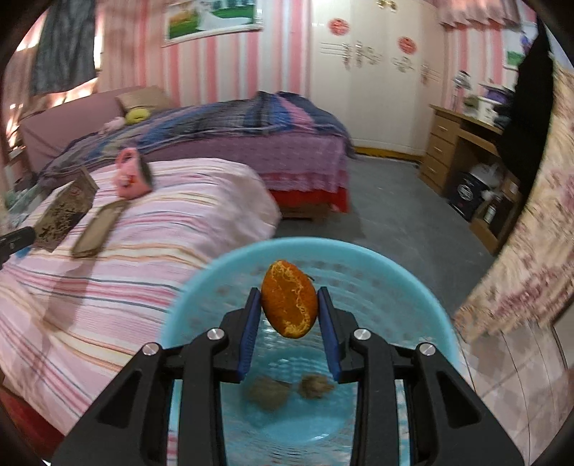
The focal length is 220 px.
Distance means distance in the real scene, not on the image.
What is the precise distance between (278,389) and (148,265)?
0.823ft

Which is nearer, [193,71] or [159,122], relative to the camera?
[159,122]

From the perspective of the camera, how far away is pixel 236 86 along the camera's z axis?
7.443 feet

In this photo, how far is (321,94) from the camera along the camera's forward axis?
6.067 feet

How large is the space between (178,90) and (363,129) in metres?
2.403

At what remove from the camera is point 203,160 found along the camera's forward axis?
0.454 metres

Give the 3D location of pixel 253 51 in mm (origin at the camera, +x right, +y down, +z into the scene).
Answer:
(-421, -2247, 1984)

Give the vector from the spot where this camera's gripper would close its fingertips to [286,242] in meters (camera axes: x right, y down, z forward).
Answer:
(-0.002, -0.028, 0.112)

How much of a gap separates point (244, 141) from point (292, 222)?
1.625 feet

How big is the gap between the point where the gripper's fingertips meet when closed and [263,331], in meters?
0.200

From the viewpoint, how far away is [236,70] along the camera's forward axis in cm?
213.4

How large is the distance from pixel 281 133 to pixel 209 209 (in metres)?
0.630

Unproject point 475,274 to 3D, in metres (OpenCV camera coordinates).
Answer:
(0.997, 0.206, 0.840)

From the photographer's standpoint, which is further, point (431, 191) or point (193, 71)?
point (193, 71)

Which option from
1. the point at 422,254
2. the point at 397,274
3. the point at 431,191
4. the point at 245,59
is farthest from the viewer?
the point at 245,59

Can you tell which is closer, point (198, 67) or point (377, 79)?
point (377, 79)

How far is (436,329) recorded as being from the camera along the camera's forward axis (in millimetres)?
157

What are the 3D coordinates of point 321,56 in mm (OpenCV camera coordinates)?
(326, -1726, 1605)

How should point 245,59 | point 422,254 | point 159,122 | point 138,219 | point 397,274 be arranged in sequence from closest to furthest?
1. point 397,274
2. point 138,219
3. point 422,254
4. point 159,122
5. point 245,59

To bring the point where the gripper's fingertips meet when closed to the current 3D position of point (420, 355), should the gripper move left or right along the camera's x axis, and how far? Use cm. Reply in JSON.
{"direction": "right", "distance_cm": 4.7}

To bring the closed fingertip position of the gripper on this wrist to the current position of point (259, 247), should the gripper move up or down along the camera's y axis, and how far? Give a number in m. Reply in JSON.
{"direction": "up", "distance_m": 0.023}

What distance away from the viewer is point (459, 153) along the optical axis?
49.89 inches

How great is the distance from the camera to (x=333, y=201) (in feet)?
3.224

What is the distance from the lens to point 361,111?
1940mm

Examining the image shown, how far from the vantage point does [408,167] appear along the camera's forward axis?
6.654 ft

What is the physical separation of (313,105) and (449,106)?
66.39 inches

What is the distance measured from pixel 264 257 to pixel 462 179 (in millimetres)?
1785
